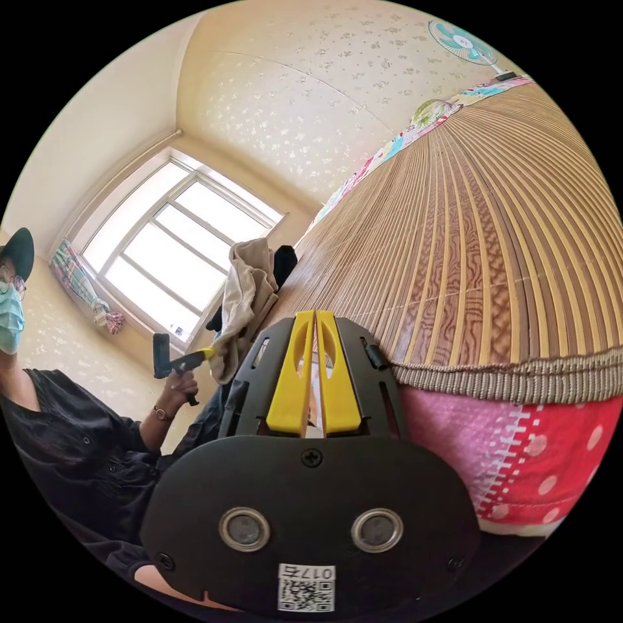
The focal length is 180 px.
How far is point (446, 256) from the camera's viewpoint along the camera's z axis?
0.376 feet

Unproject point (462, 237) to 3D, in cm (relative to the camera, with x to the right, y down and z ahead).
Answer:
(12.1, -6.4, 10.7)

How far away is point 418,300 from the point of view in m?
0.119

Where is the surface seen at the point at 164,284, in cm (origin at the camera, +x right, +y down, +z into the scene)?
(-165.1, -36.4, 163.8)

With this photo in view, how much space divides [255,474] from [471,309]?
123mm

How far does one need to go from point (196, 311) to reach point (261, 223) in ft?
4.357

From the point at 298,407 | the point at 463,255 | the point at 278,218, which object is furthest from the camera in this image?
the point at 278,218

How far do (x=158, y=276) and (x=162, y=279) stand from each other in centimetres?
6.9

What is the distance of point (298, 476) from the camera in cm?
3.9

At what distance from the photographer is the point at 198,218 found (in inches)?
70.71

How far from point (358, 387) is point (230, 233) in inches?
93.75

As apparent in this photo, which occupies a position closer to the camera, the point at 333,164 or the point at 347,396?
the point at 347,396

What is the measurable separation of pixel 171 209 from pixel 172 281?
1.004 metres

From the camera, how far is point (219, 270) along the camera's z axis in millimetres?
1853

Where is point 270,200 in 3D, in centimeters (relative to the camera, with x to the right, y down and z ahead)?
(-50.2, -142.1, 193.7)

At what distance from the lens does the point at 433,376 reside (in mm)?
79

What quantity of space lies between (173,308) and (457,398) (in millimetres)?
2260

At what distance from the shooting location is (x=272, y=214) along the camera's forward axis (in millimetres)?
2024

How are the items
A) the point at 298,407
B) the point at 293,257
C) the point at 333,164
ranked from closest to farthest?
the point at 298,407
the point at 293,257
the point at 333,164

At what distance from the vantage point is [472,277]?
0.283 ft

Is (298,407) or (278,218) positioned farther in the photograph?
(278,218)

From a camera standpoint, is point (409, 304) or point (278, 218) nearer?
point (409, 304)

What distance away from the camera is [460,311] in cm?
8.5
